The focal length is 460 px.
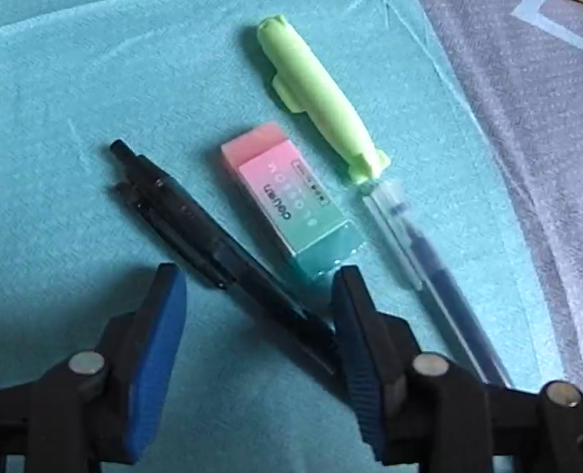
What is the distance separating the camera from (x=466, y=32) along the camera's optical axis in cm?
16.9

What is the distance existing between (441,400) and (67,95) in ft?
0.487

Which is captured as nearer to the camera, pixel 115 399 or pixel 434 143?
pixel 115 399

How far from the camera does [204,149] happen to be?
0.466 feet

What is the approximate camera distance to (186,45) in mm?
152

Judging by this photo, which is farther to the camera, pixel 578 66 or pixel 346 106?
pixel 578 66

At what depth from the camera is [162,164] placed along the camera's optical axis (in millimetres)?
139

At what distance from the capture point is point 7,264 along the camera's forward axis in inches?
4.87

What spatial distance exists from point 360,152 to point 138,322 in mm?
84

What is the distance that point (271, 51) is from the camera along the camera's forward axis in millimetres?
147

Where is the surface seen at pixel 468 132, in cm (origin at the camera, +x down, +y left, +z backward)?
(-3.6, -6.5, -15.5)

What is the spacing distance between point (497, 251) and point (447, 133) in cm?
4.6

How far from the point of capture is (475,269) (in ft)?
0.460

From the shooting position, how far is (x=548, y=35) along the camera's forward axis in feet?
0.577

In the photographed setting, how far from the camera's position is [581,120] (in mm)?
164

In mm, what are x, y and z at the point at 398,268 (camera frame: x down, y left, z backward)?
(10, -33, -138)

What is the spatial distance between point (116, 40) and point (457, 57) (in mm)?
134

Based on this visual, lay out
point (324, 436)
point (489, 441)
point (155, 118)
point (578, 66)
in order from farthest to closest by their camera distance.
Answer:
point (578, 66)
point (155, 118)
point (324, 436)
point (489, 441)

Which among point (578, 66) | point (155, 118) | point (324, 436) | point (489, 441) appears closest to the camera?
point (489, 441)

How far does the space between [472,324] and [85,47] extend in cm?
16.7

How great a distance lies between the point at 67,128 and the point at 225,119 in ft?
0.181

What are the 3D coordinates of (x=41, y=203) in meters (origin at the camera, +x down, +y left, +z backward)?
(-0.008, 0.080, -0.131)

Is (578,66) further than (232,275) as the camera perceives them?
Yes
